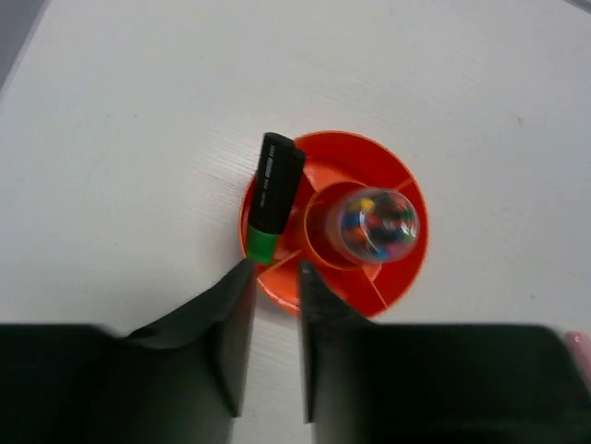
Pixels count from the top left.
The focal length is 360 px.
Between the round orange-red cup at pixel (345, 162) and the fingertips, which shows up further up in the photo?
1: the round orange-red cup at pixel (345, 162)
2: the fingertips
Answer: 1
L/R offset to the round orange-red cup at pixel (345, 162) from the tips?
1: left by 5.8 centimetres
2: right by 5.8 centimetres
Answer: 2
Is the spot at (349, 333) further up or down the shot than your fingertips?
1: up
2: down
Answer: 2
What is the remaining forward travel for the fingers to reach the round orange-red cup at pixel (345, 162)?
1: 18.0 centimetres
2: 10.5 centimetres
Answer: 1
